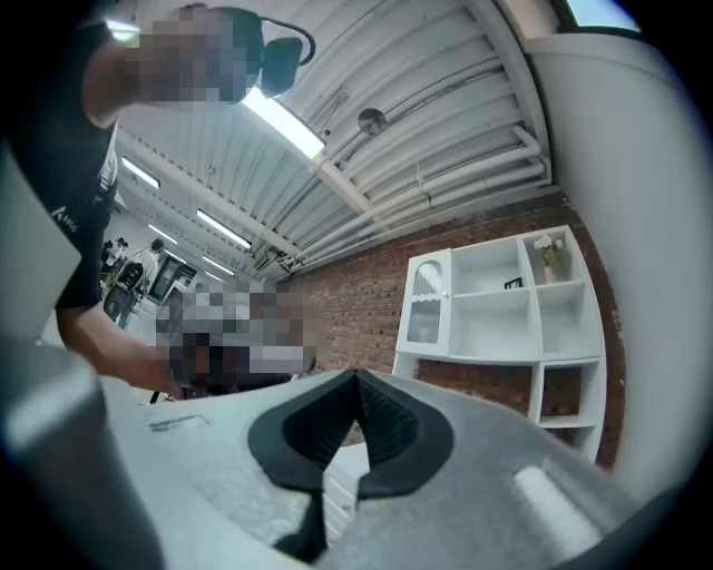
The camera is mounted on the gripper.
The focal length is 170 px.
From where the camera sits, does the point at (446, 148) lie nearer than the point at (290, 214)? (Y/N)
=> Y
From where the camera sits, does the point at (314, 256) lie nearer than the point at (410, 179)? (Y/N)
=> N
How much is the distance from the point at (314, 256) to the point at (266, 195) (m)?
=> 1.28 m
Estimate depth: the point at (266, 195). Measure in m.
=> 2.30 m
How far does the point at (367, 239) lie from the point of view of this shot (m)?
=> 2.15 m
How far does the camera sit from the point at (217, 179) (m)?
=> 2.09 m
Please estimate how far the point at (410, 179) lies from the point at (290, 214). Measure in m.
=> 1.98 m
